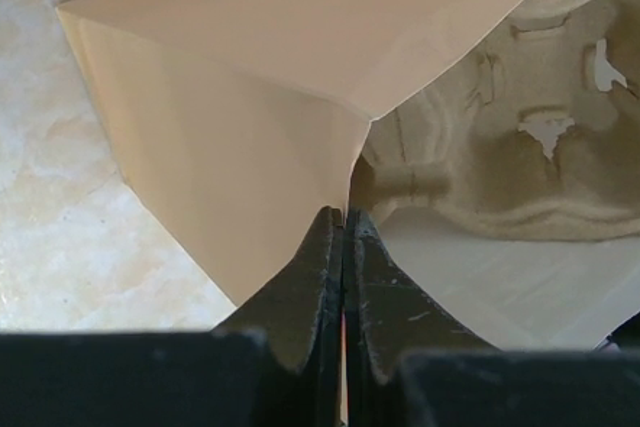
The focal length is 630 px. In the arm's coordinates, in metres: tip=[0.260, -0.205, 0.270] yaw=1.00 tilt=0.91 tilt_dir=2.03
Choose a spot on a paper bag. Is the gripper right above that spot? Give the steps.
Paper bag: pixel (255, 51)
Going straight down, the gripper lands at: (265, 195)
Offset right in the image ≈ -0.008 m
Offset up in the image ≈ 0.041 m
Image right, in the arm's axes = (cos(yaw), sin(yaw)) = (cos(1.00), sin(1.00)) = (0.540, 0.841)
Image up, in the arm's axes = (-sin(yaw), cos(yaw)) = (-0.841, 0.540)
Move = offset right × image right + offset up × image up = -0.008 × (0.540, 0.841) + 0.041 × (-0.841, 0.540) = (-0.039, 0.015) m
Target = tip + move = (0.260, -0.205) + (-0.039, 0.015) = (0.221, -0.190) m
Distance to move = √((-0.039)² + 0.015²) = 0.042 m
Lined up (within 0.02 m)? 0.042 ≥ 0.02, so no
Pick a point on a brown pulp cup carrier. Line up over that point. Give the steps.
Brown pulp cup carrier: pixel (464, 158)
Going straight down, the gripper lands at: (265, 195)
Offset right in the image ≈ 0.092 m
Offset up in the image ≈ 0.002 m
Image right, in the arm's axes = (cos(yaw), sin(yaw)) = (cos(1.00), sin(1.00)) = (0.540, 0.841)
Image up, in the arm's axes = (-sin(yaw), cos(yaw)) = (-0.841, 0.540)
Move = offset right × image right + offset up × image up = 0.092 × (0.540, 0.841) + 0.002 × (-0.841, 0.540) = (0.048, 0.078) m
Target = tip + move = (0.260, -0.205) + (0.048, 0.078) = (0.308, -0.127) m
Distance to move = √(0.048² + 0.078²) = 0.092 m
Lined up before moving (within 0.02 m)? 0.092 ≥ 0.02, so no
